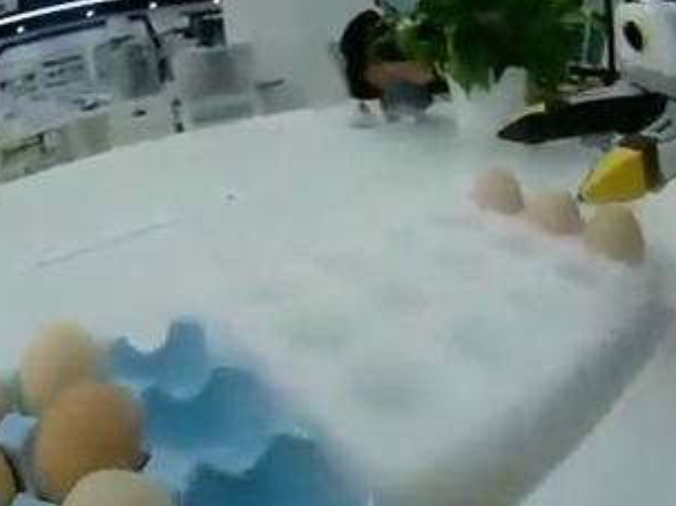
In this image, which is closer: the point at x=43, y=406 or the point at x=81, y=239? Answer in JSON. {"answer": "point at x=43, y=406"}
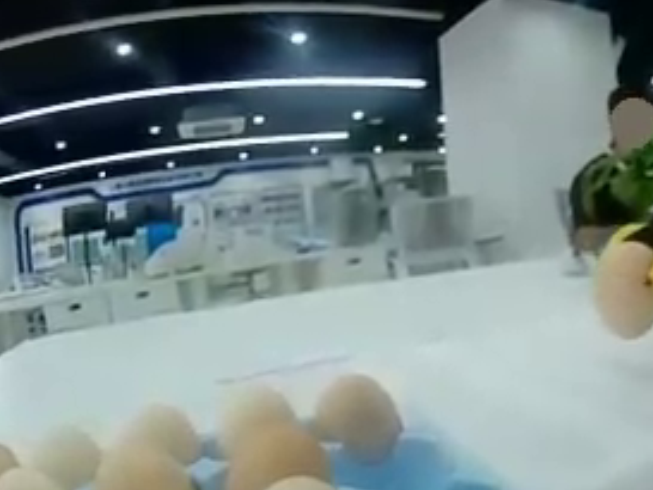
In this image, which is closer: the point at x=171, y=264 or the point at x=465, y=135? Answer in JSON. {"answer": "point at x=171, y=264"}
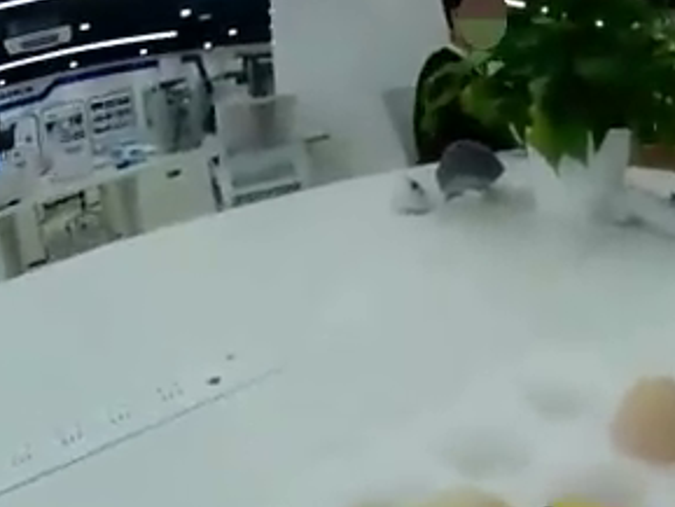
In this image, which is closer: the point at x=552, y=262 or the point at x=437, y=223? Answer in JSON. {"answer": "point at x=552, y=262"}
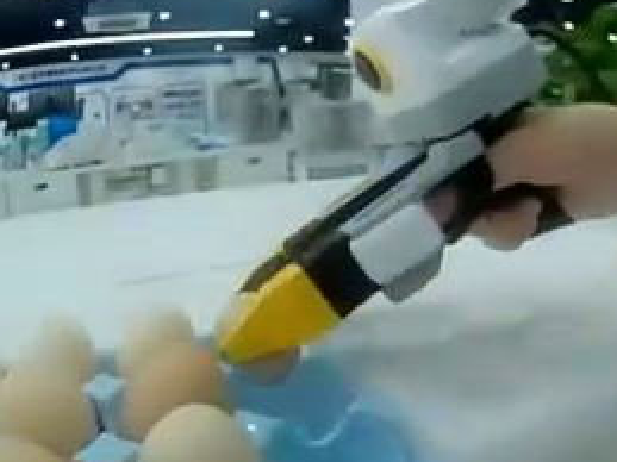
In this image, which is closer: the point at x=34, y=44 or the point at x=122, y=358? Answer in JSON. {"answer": "point at x=122, y=358"}
